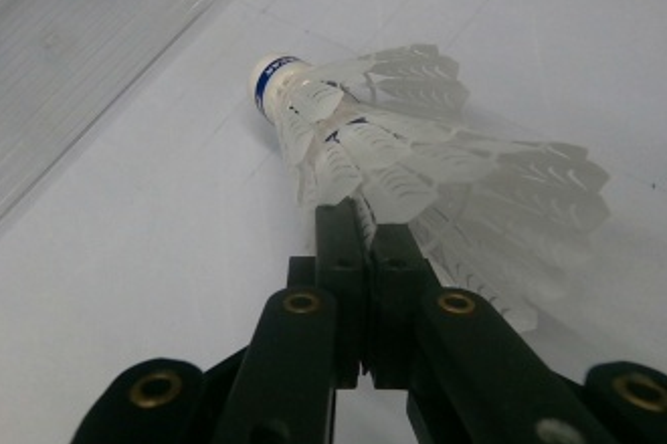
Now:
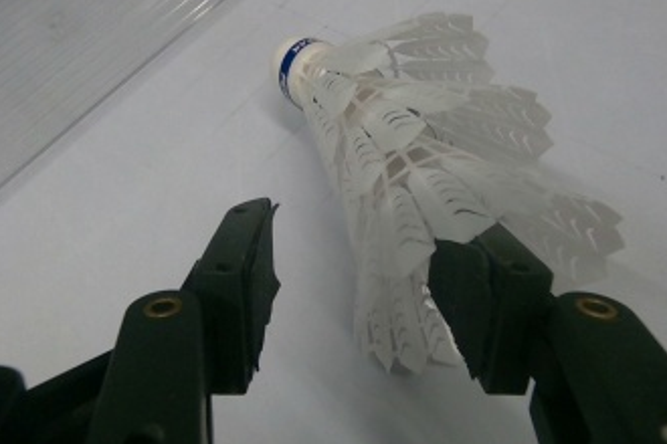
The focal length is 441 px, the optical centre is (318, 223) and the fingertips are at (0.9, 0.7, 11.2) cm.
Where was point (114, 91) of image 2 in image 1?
[106, 111]
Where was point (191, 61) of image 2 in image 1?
[176, 76]
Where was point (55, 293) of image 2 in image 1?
[57, 318]
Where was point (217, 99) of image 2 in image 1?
[201, 117]
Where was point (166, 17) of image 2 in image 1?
[153, 29]
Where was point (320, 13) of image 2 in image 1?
[301, 17]
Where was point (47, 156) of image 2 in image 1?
[47, 180]
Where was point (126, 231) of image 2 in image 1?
[119, 255]
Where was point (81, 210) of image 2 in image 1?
[79, 235]
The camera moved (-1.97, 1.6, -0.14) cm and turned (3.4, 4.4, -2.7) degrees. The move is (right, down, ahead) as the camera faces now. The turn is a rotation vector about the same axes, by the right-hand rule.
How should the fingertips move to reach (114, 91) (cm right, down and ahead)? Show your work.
Match in image 1: (106, 111)
Lens distortion: small
Corrected for the turn = (106, 111) rotated by (-3.4, -4.4, 2.7) degrees = (71, 124)
Disparity in x = 71 - 114 = -43 px
Pixels from centre = 71 - 318 = -247 px
Depth = (focal length * move right - pixels from centre * move ahead) / disparity = (441 * (-1.97) - (-247) * (-0.14)) / (-43) = (-868.77 - 34.58) / (-43) = -903.35 / (-43) = 21.0 cm
Right of the camera = (x - centre x) * depth / focal length = (114 - 318) * 21.0 / 441 = -9.7 cm
Down from the camera = (y - centre y) * depth / focal length = (91 - 223) * 21.0 / 441 = -6.3 cm
Offset = (right, down, depth) - fingertips = (-9.7, -6.3, 21.0) - (0.9, 0.7, 11.2) = (-10.6, -7.0, 9.8) cm
Between the fingers? no
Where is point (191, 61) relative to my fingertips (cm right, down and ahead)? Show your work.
Match in image 1: (176, 76)
Lens distortion: small
Corrected for the turn = (176, 76) rotated by (-3.4, -4.4, 2.7) degrees = (147, 94)
Disparity in x = 147 - 191 = -44 px
Pixels from centre = 147 - 318 = -171 px
Depth = (focal length * move right - pixels from centre * move ahead) / disparity = (441 * (-1.97) - (-171) * (-0.14)) / (-44) = (-868.77 - 23.94) / (-44) = -892.71 / (-44) = 20.3 cm
Right of the camera = (x - centre x) * depth / focal length = (191 - 318) * 20.3 / 441 = -5.8 cm
Down from the camera = (y - centre y) * depth / focal length = (61 - 223) * 20.3 / 441 = -7.5 cm
Offset = (right, down, depth) - fingertips = (-5.8, -7.5, 20.3) - (0.9, 0.7, 11.2) = (-6.7, -8.2, 9.1) cm
Between the fingers? no
